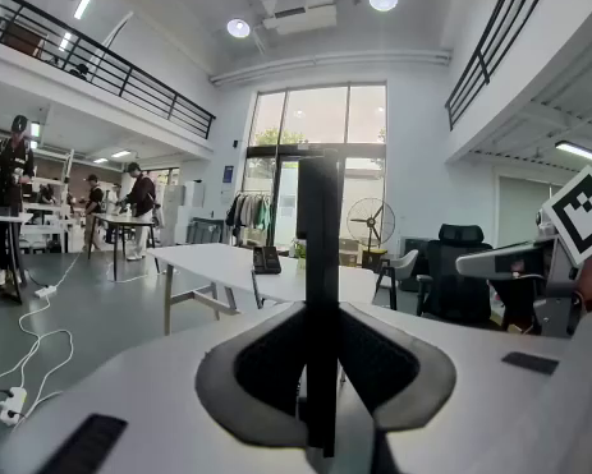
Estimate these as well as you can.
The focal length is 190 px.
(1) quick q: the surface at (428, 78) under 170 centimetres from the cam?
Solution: no
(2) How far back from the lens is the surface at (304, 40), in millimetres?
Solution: 3524 millimetres or so.
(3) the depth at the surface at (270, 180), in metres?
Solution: Roughly 4.650 metres from the viewpoint.
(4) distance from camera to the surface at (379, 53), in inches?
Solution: Its depth is about 109.5 inches.
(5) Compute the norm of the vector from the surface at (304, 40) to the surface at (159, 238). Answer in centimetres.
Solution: About 690.0 centimetres apart.
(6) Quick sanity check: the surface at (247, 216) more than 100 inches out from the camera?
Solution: yes
